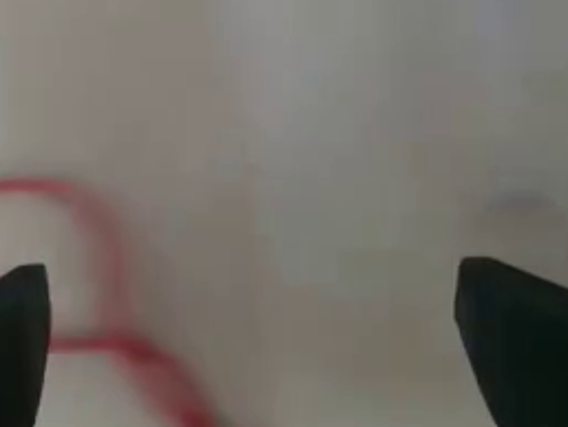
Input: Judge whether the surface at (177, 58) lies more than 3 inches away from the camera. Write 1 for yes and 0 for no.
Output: 1
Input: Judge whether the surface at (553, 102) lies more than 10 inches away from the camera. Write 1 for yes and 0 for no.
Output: 0
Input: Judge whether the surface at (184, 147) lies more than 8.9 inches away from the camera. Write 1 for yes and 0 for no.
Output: 0
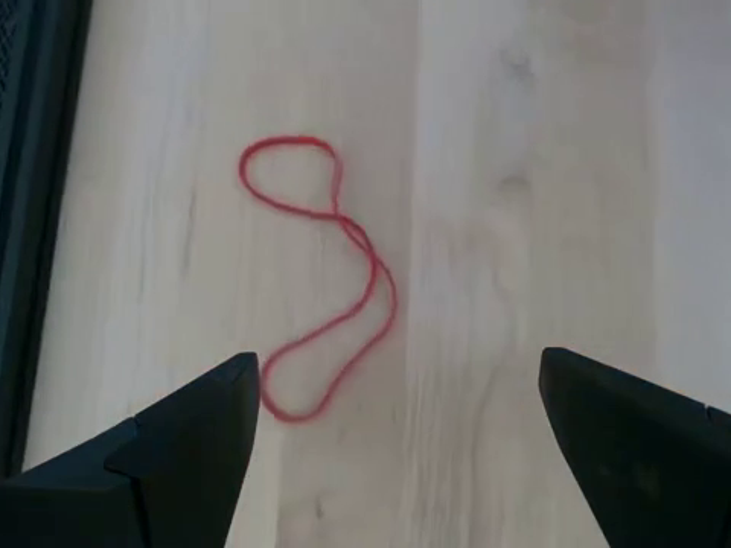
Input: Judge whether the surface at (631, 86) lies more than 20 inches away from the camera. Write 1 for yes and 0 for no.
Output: 0
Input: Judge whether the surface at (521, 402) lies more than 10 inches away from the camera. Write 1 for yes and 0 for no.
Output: 0
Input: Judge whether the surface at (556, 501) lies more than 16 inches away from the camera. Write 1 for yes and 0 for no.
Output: 0
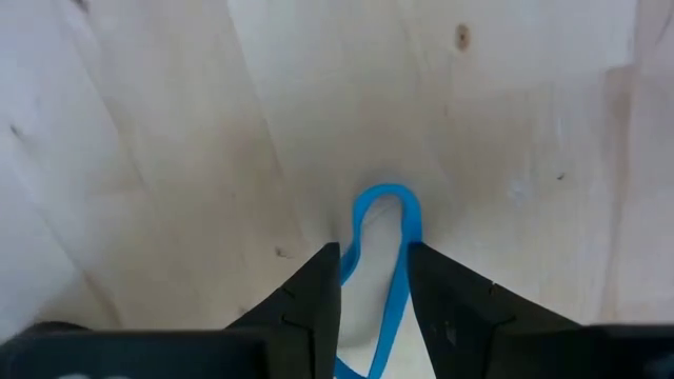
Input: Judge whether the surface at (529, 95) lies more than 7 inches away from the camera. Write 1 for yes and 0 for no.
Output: 0
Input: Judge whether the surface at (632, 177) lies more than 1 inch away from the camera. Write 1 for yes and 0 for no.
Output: 1
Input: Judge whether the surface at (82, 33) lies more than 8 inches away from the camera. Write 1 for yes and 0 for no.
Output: 0
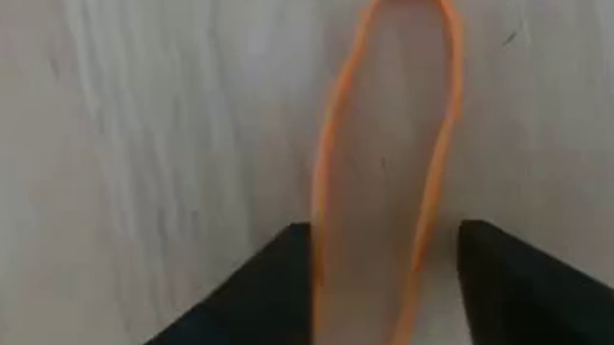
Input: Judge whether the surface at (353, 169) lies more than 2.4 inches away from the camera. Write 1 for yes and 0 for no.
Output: 1
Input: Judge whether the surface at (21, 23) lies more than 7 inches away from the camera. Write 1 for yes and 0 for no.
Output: 0
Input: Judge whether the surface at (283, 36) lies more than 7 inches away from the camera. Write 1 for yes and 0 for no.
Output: 0
